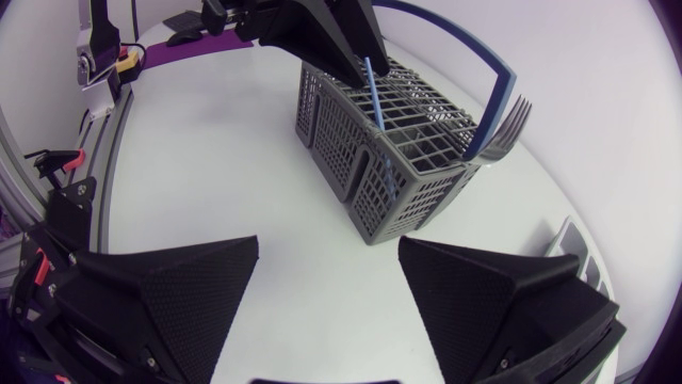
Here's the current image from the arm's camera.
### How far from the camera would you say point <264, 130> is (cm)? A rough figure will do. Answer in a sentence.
The z-distance from the camera to point <264, 130> is 35 cm.

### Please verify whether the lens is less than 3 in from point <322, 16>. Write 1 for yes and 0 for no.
0

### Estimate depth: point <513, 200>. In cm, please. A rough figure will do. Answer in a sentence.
From where the picture was taken, point <513, 200> is about 35 cm away.

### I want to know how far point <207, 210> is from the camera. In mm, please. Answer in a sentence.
The distance between the lens and point <207, 210> is 246 mm.

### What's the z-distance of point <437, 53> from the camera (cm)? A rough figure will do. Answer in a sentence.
Measured from the camera, point <437, 53> is 70 cm away.

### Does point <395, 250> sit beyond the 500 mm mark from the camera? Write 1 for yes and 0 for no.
0

